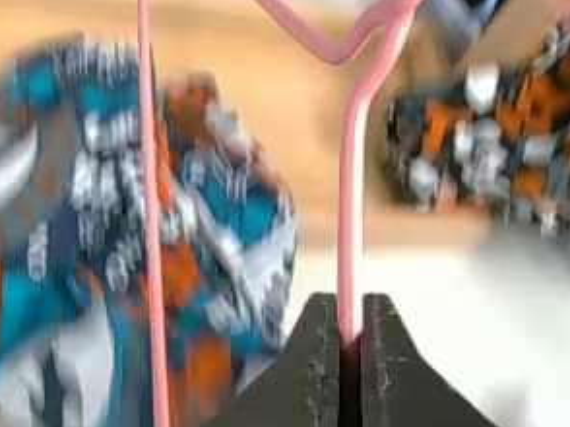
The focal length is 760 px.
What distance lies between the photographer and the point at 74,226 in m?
0.497

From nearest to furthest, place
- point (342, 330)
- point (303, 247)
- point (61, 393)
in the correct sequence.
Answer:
point (342, 330) → point (61, 393) → point (303, 247)

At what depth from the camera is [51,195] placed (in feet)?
1.659

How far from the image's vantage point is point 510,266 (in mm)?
740

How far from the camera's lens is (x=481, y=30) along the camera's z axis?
726 millimetres

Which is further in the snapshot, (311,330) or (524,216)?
(524,216)

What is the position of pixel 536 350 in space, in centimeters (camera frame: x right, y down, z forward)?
(23.8, 12.9, 70.4)

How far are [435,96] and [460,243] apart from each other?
0.509 ft

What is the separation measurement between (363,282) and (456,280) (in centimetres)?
10.1

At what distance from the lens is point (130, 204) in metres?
0.507

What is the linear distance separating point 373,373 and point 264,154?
0.586m

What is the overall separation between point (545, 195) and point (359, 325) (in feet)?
1.777

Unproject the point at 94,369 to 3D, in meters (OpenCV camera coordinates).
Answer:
(-0.111, 0.090, 0.453)

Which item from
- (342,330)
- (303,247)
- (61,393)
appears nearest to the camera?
(342,330)

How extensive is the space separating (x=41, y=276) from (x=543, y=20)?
16.40 inches

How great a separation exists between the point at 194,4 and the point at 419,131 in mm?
235

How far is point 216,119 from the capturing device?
0.575 metres

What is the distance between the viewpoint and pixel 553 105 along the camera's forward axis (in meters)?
0.671

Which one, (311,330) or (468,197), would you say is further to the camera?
(468,197)

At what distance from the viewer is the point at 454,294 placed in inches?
27.49

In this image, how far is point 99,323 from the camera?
1.531 ft

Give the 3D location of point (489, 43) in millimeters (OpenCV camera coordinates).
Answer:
(176, -148, 644)

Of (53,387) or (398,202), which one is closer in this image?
(53,387)
